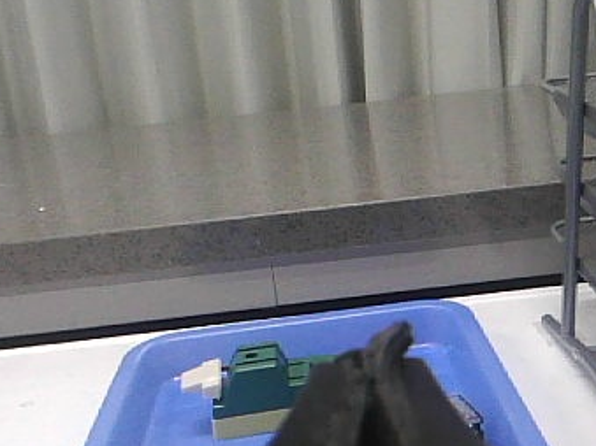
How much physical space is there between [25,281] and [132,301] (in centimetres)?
9.1

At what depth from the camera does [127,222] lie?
777 mm

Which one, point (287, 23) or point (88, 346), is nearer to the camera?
point (88, 346)

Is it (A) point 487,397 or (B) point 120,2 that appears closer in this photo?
(A) point 487,397

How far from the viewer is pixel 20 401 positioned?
679 millimetres

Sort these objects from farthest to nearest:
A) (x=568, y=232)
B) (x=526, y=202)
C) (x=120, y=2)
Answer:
(x=120, y=2) → (x=526, y=202) → (x=568, y=232)

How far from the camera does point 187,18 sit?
51.62 inches

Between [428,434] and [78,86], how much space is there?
4.311 feet

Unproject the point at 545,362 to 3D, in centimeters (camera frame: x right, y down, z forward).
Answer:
(18.1, 10.2, 61.9)

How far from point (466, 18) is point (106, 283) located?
73.9cm

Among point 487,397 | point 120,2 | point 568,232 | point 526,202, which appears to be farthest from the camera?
point 120,2

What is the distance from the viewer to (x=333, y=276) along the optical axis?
767 mm

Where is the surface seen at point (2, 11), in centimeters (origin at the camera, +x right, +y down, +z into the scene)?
(-43.6, -31.4, 132.5)

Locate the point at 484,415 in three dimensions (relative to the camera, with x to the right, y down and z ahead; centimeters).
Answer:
(11.7, 12.1, 53.5)

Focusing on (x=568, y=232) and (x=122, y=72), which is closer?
(x=568, y=232)

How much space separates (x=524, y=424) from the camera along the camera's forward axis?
1.589 ft

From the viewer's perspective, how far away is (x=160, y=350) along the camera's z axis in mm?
664

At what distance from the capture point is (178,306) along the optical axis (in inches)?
30.73

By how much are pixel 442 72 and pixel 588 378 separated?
2.551 ft

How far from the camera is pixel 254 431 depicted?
568 millimetres

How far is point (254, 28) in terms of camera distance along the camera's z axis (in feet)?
4.209

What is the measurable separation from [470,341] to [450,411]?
0.519 metres

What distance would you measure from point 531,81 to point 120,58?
2.037 ft
